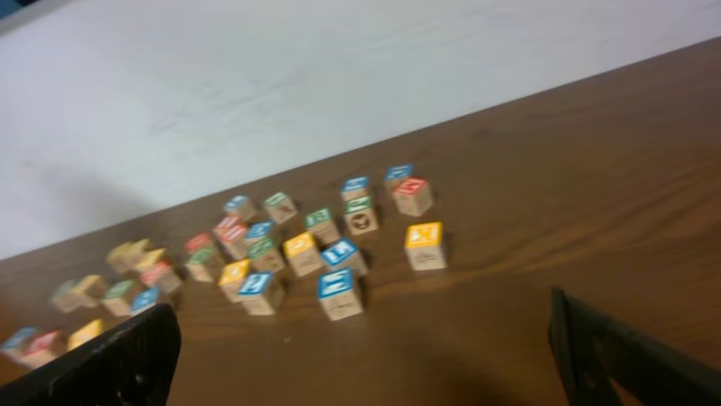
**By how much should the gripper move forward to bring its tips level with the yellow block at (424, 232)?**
Estimated 21.8 cm.

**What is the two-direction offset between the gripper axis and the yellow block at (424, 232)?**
Go 5.9 cm to the right and 9.2 cm down.

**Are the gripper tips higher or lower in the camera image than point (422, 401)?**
The gripper tips are higher in the camera image.

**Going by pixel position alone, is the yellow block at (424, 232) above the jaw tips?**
Yes.

